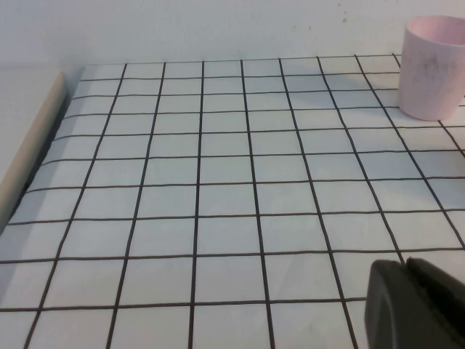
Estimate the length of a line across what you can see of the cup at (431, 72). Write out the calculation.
Physical size ~ 10.6 cm
Endpoints: (431, 15), (431, 121)
Size in pixels = 121 - 15 = 106 px
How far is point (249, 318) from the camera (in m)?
0.27
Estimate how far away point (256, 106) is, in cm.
45.9
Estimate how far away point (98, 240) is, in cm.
31.9
